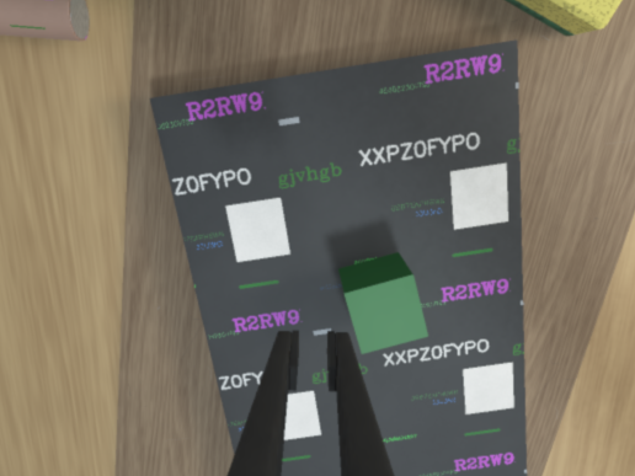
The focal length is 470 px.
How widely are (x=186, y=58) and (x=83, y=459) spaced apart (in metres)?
0.246

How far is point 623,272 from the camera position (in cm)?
26.5

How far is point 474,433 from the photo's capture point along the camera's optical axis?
272mm

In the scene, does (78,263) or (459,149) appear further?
(78,263)

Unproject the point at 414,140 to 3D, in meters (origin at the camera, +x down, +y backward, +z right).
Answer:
(-0.046, -0.222, 0.046)

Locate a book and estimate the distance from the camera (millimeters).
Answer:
(350,201), 230 millimeters

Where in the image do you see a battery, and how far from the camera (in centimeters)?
(0, 9), 19.5 centimeters

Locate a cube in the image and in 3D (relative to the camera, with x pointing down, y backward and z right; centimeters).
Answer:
(383, 303), at (2.9, -21.1, 2.9)

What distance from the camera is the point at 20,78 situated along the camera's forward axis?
22.2 centimetres

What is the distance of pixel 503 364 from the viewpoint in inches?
10.22

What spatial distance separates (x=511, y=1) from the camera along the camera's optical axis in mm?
218

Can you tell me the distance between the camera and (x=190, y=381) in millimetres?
272

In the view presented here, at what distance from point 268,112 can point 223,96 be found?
0.022m

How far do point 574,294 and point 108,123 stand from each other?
266 millimetres

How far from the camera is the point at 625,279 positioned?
26.6 cm

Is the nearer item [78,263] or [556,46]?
[556,46]

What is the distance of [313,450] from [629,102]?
25.0cm

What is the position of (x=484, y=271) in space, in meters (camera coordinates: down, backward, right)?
(0.017, -0.243, 0.086)

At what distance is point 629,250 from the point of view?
0.261 m
